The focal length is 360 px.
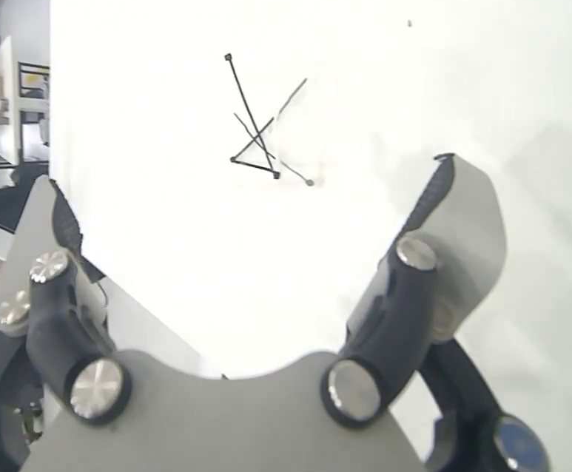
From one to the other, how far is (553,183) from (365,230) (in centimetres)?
9.2

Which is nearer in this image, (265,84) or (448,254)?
(448,254)

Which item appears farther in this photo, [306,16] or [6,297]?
[306,16]

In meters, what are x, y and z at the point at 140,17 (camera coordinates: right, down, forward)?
(-0.179, -0.272, 0.348)

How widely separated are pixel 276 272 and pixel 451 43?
19.2 cm

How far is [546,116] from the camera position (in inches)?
6.15

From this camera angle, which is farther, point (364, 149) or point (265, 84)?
point (265, 84)

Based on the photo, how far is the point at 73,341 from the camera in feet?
0.22

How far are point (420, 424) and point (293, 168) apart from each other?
0.550 feet

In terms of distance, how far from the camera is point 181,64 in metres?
0.32

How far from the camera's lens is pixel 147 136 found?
0.38m

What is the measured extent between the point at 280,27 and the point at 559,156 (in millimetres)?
184

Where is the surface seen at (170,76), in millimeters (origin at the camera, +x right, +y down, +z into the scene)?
(-125, -177, 330)

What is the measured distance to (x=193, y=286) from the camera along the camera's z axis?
36.5 cm

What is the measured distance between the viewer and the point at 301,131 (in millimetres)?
239

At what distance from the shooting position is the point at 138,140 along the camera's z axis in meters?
0.40

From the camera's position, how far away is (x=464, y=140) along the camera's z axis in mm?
178
